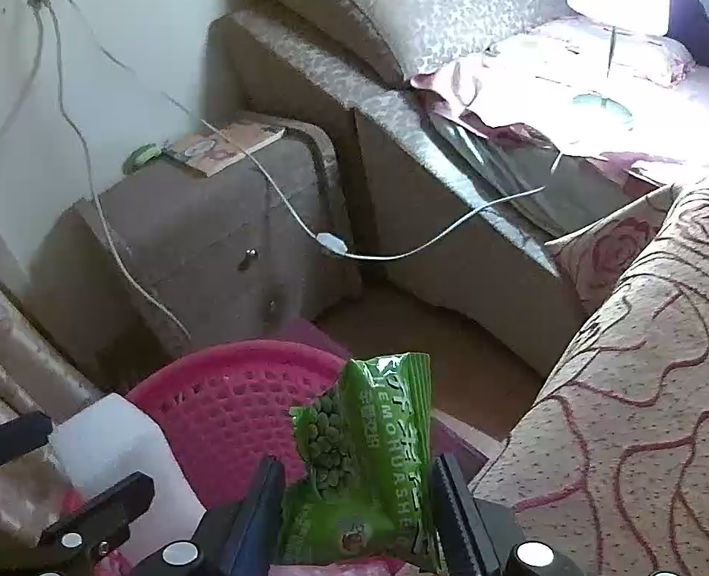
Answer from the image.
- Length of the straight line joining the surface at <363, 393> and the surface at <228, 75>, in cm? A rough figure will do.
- approx. 108 centimetres
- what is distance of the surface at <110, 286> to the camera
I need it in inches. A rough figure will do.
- approx. 39 inches
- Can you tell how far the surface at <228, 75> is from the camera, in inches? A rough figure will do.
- approx. 39 inches
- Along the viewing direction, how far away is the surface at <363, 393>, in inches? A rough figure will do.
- approx. 4 inches
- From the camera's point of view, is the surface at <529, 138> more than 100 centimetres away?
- nope
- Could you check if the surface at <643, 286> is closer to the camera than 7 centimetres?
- nope
